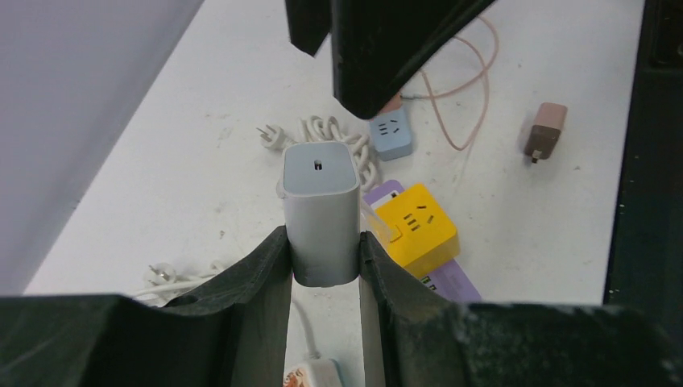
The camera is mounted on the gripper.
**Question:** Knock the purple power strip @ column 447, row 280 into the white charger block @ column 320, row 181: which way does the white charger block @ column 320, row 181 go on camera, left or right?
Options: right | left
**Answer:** left

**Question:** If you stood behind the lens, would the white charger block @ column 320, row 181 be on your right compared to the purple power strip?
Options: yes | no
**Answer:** no

